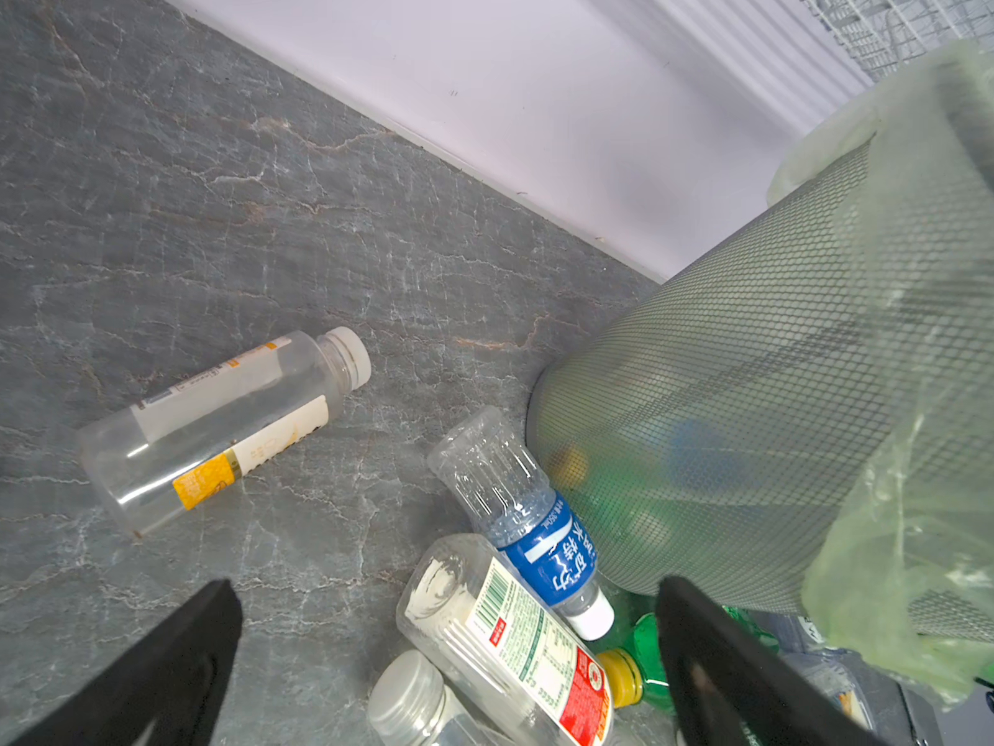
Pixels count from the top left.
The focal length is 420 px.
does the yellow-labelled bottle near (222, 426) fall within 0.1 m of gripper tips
no
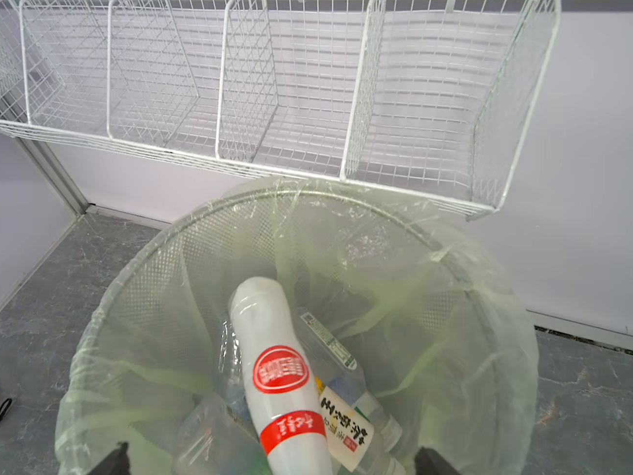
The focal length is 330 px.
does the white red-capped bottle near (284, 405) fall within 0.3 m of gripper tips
yes
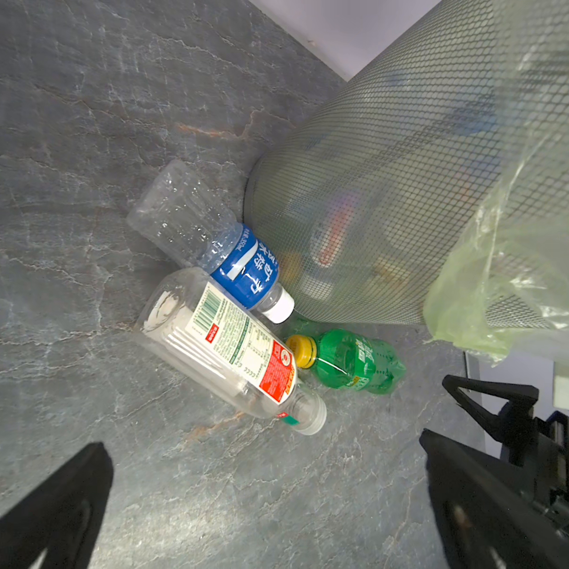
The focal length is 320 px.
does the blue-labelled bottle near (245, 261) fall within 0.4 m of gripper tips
yes
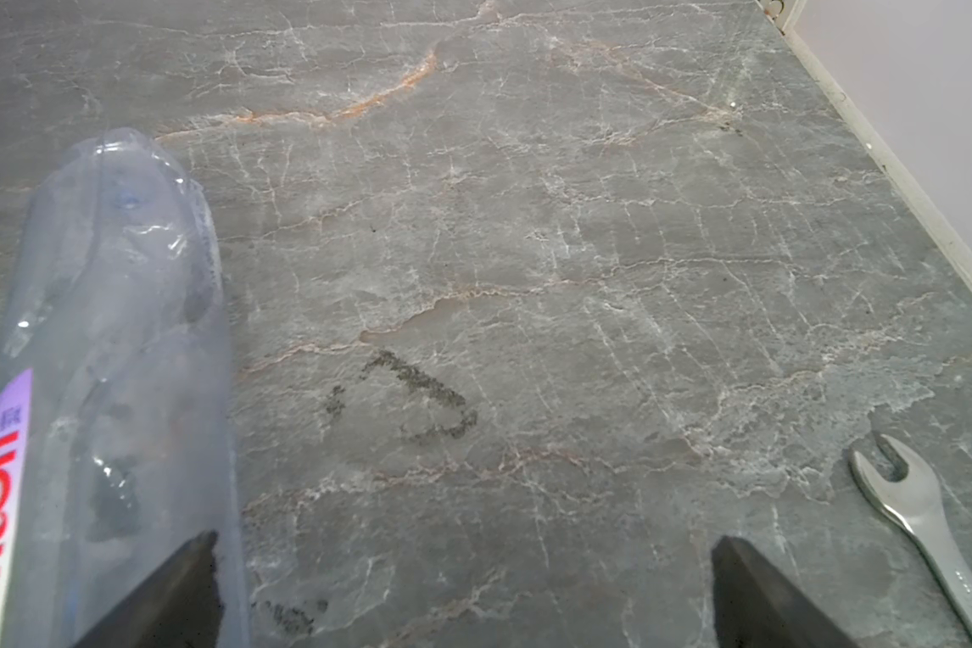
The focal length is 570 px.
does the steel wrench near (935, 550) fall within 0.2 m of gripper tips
yes
